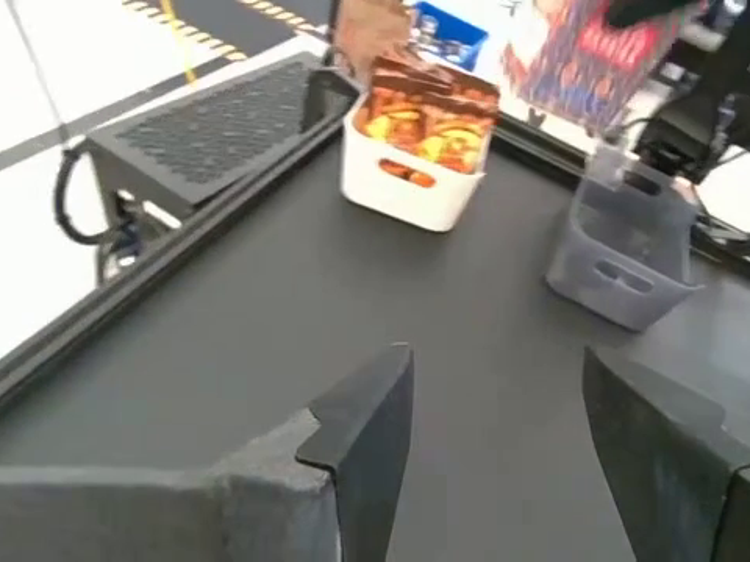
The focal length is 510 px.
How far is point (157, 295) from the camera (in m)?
0.386
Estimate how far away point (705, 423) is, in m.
0.070
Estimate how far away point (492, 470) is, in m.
0.375
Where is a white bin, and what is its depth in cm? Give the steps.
Pixel: (427, 208)
Opposite edges: (345, 147), (475, 187)
Size in the image = √((475 − 345)² + (187 − 147)²) = 136 px
Physical size ≈ 12.8 cm
Depth = focal length × physical size ÷ size in the image = 510 × 12.8 ÷ 136 = 48.0 cm
